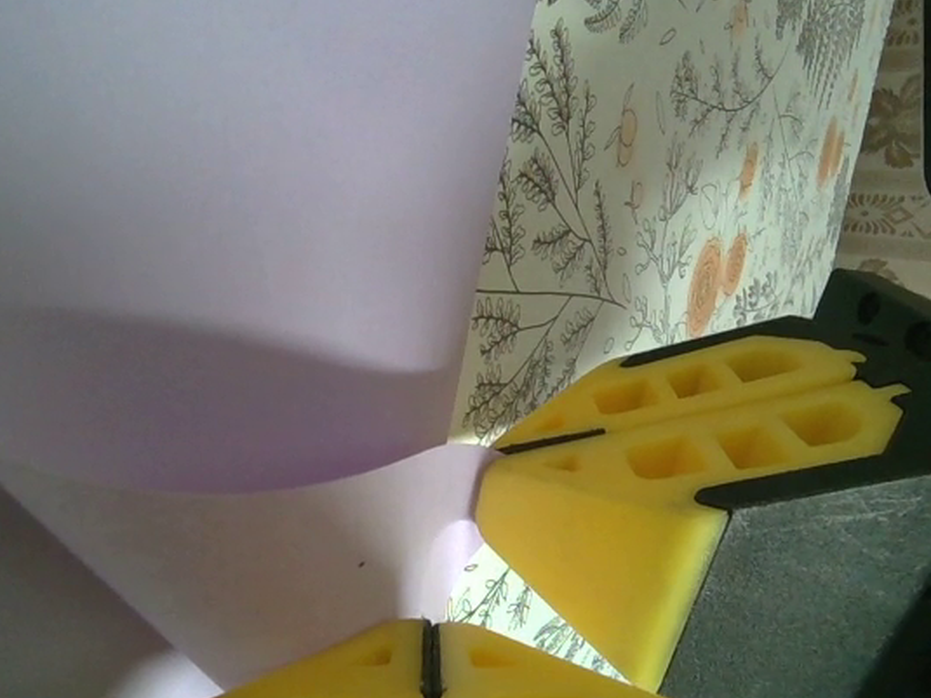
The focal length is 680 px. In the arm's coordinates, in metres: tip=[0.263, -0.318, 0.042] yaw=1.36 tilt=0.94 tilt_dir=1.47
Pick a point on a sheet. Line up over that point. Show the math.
Sheet: pixel (171, 194)
Where the gripper would land: (321, 598)
Error right in the picture ≈ -0.016 m
Error up in the picture ≈ 0.062 m
Picture right, in the arm's axes = (cos(yaw), sin(yaw)) = (cos(1.36), sin(1.36)) = (0.209, 0.978)
Picture up, in the arm's axes = (-sin(yaw), cos(yaw)) = (-0.978, 0.209)
Move = error right · picture right + error up · picture up = -0.016 · (0.209, 0.978) + 0.062 · (-0.978, 0.209) = (-0.064, -0.003) m
New position = tip + move = (0.263, -0.318) + (-0.064, -0.003) = (0.199, -0.321) m
Distance to move = √((-0.064)² + (-0.003)²) = 0.064 m
Lined up already (within 0.02 m)? 0.064 ≥ 0.02, so no
